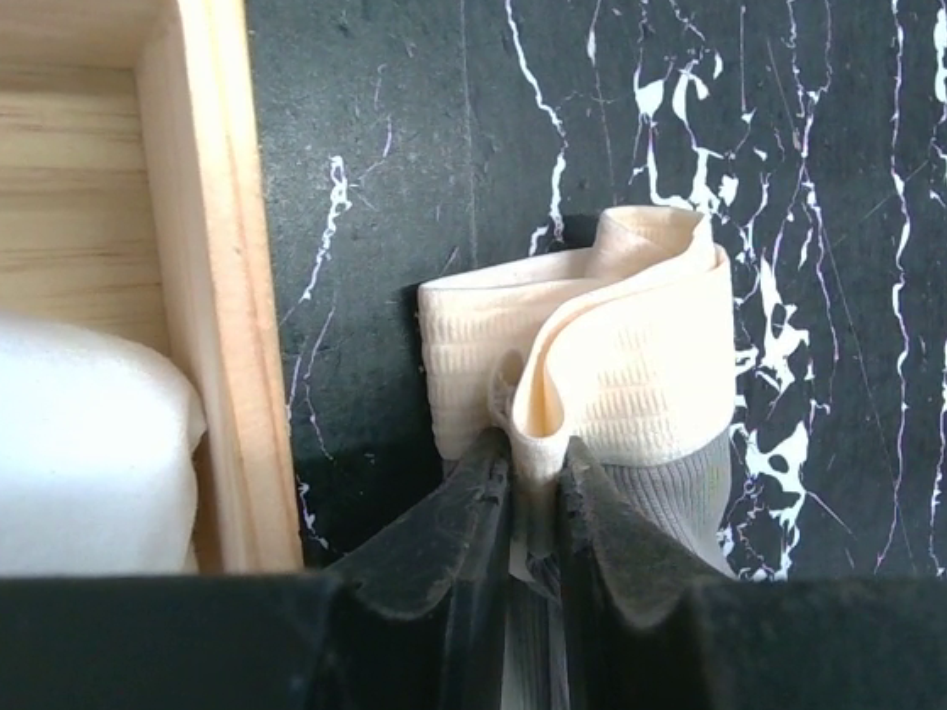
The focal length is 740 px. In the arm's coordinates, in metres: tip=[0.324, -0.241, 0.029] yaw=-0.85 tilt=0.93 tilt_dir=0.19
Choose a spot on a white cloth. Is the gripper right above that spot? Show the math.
White cloth: at (21, 422)
Going straight down, the gripper lands at: (494, 436)
Gap right in the image ≈ -0.083 m
Gap up in the image ≈ 0.019 m
Image right, in the arm's axes = (cos(yaw), sin(yaw)) = (cos(-0.85), sin(-0.85)) = (0.660, -0.751)
Image up, in the arm's axes = (-sin(yaw), cos(yaw)) = (0.751, 0.660)
Move = gap right × image right + gap up × image up = -0.083 × (0.660, -0.751) + 0.019 × (0.751, 0.660) = (-0.041, 0.075) m
New position = tip + move = (0.324, -0.241) + (-0.041, 0.075) = (0.283, -0.166) m
Length of the move = √((-0.041)² + 0.075²) = 0.085 m
Lined up (within 0.02 m)? 0.085 ≥ 0.02, so no
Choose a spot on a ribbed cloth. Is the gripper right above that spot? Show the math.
Ribbed cloth: at (575, 338)
Going straight down, the gripper lands at: (494, 436)
Gap right in the image ≈ 0.002 m
Gap up in the image ≈ 0.024 m
Image right, in the arm's axes = (cos(yaw), sin(yaw)) = (cos(-0.85), sin(-0.85)) = (0.660, -0.751)
Image up, in the arm's axes = (-sin(yaw), cos(yaw)) = (0.751, 0.660)
Move = gap right × image right + gap up × image up = 0.002 × (0.660, -0.751) + 0.024 × (0.751, 0.660) = (0.019, 0.014) m
New position = tip + move = (0.324, -0.241) + (0.019, 0.014) = (0.343, -0.227) m
Length of the move = √(0.019² + 0.014²) = 0.024 m
Lined up (within 0.02 m)? 0.024 ≥ 0.02, so no
